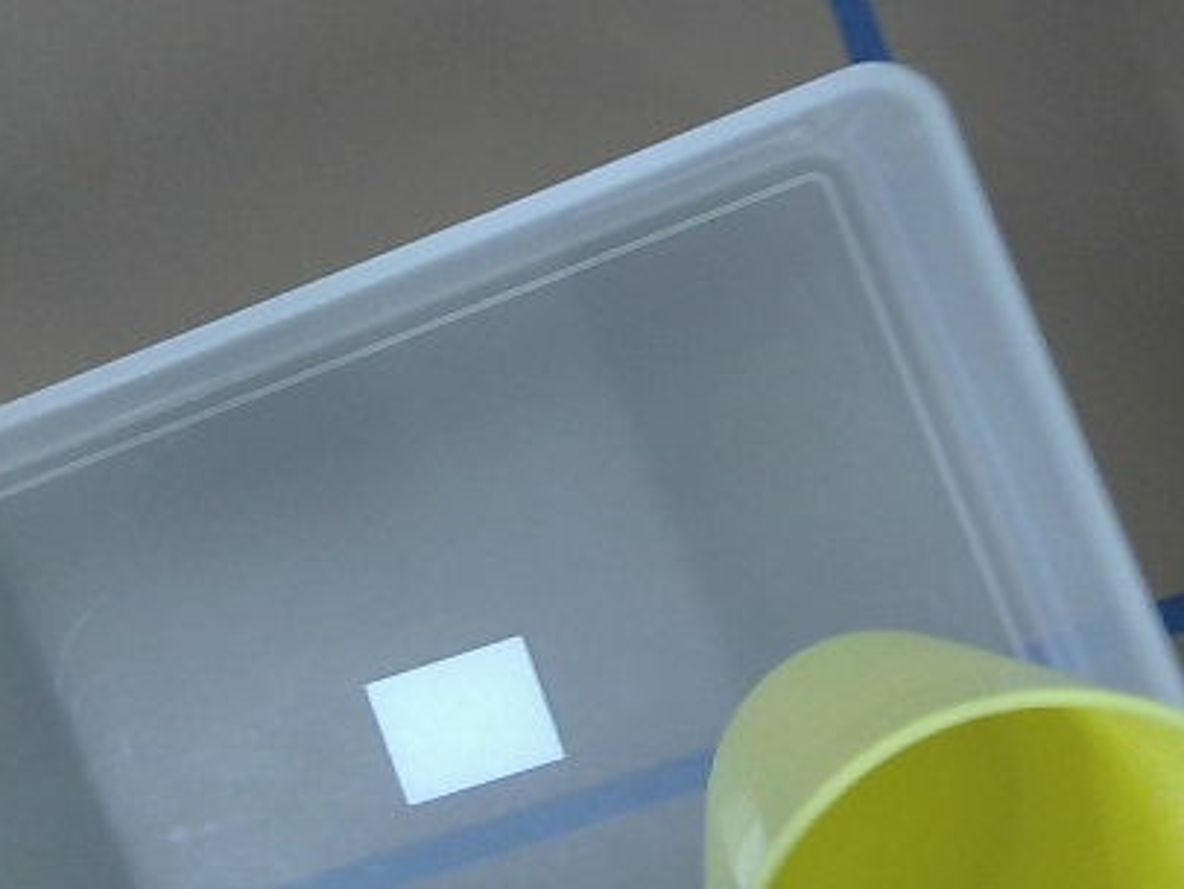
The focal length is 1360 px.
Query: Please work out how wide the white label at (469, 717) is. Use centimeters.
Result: Around 4.5 cm.
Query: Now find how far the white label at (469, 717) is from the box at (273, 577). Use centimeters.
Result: Around 6.5 cm.
